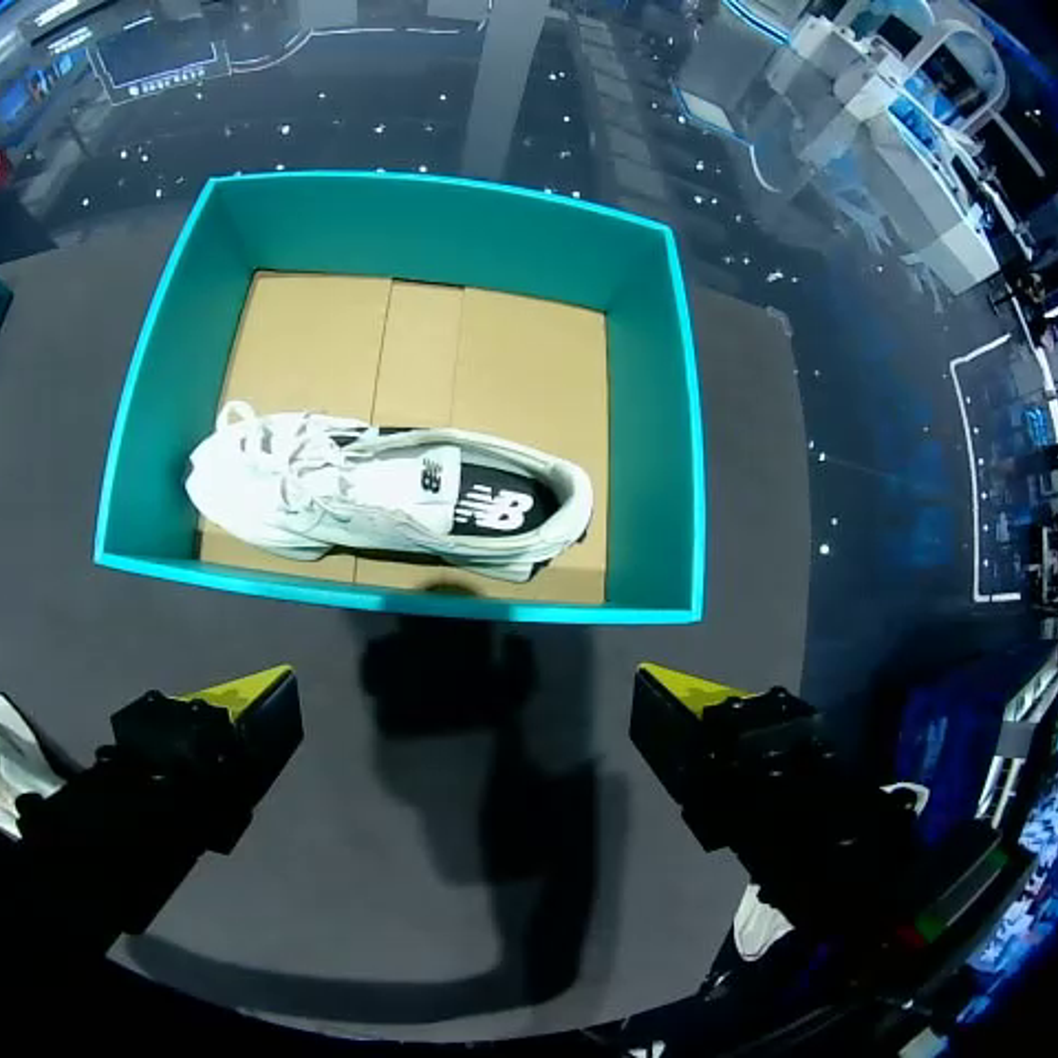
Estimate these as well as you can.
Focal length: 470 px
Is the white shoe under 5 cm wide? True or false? false
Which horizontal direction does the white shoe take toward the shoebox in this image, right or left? right
